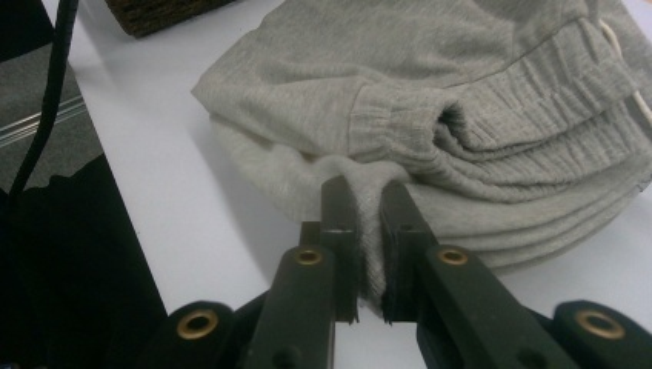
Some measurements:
Seen from the camera, the surface at (246, 225) lies at a depth of 21.5 centimeters.
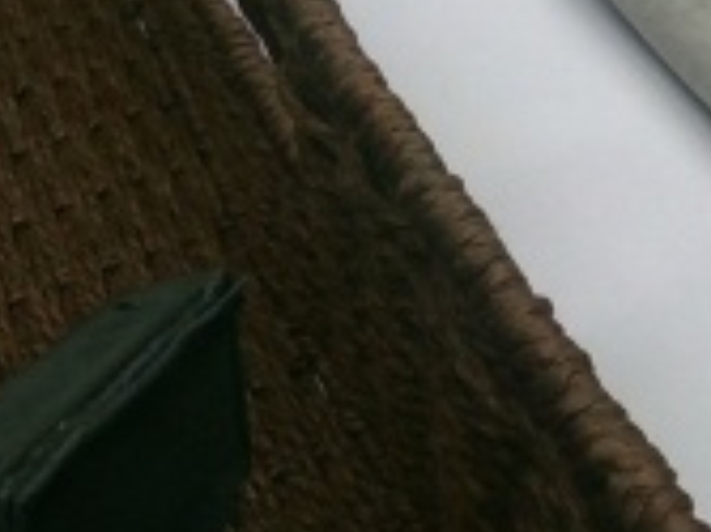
Seen from the camera, the surface at (223, 100) lies at a depth of 23.0 centimeters.
